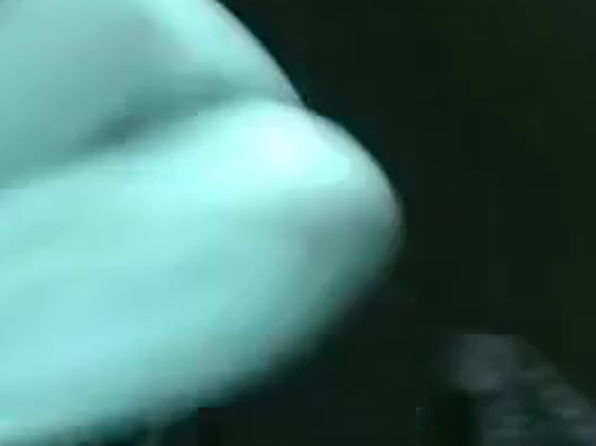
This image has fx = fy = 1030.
point (435, 103) depth (from camera):
14.2 inches.
point (362, 417) distance from viewpoint:
12.3 inches.
depth to point (460, 60):
14.5 inches.
depth of point (506, 155):
13.9 inches.
